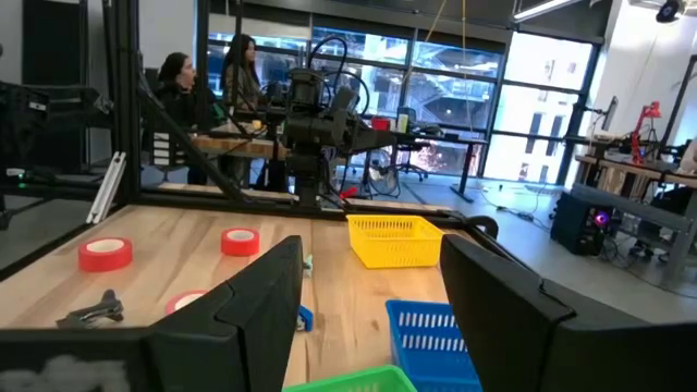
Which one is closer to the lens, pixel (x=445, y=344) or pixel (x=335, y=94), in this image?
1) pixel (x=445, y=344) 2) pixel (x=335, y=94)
1) pixel (x=445, y=344)
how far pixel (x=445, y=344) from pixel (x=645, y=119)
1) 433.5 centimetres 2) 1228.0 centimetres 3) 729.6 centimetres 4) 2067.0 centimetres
1) 433.5 centimetres
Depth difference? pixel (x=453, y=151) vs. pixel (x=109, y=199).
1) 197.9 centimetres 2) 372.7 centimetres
2) 372.7 centimetres
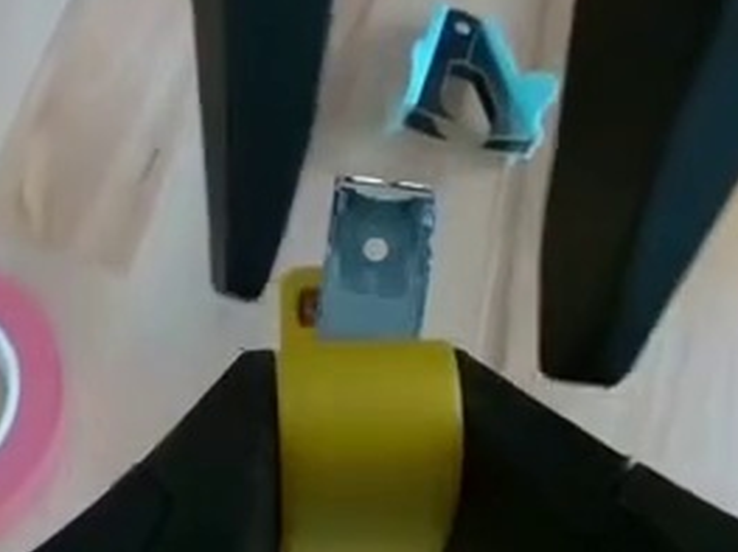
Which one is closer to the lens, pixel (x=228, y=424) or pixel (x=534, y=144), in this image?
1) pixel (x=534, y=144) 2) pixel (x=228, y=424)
2) pixel (x=228, y=424)
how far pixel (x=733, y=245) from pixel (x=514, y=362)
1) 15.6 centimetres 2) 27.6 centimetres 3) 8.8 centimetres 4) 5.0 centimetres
3) 8.8 centimetres
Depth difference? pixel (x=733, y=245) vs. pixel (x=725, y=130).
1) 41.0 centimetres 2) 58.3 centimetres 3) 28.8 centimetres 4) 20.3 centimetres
4) 20.3 centimetres
